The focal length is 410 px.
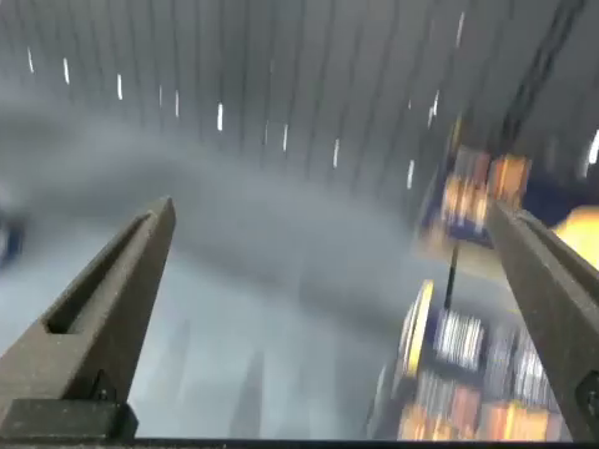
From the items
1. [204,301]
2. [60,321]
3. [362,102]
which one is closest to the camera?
[60,321]

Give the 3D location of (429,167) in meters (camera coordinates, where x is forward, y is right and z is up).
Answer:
(0.406, 0.130, 0.057)

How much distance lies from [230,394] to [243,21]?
324 mm

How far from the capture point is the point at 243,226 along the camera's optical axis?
0.380 m

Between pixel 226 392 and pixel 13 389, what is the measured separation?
208 millimetres

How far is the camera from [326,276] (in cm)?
34.2

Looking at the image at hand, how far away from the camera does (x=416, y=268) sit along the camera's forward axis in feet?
1.183

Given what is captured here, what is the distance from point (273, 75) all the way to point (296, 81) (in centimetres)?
2.3

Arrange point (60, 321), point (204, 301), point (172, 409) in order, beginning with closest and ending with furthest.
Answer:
1. point (60, 321)
2. point (172, 409)
3. point (204, 301)

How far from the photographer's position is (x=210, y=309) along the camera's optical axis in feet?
0.997

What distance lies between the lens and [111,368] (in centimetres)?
8.2

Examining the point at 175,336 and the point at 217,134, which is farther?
the point at 217,134

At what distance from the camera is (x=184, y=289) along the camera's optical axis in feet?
1.037

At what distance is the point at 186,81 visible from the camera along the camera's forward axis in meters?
0.439

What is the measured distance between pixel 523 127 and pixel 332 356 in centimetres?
25.6

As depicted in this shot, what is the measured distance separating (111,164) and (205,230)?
0.474ft

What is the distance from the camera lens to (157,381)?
10.16 inches

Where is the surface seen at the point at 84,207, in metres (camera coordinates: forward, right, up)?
(0.376, -0.197, 0.015)

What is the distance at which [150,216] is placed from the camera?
11.1cm

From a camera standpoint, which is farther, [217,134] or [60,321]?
[217,134]

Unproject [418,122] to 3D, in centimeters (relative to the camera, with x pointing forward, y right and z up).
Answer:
(38.8, 11.4, 9.7)

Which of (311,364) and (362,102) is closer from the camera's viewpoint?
(311,364)

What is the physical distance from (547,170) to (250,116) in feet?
0.961
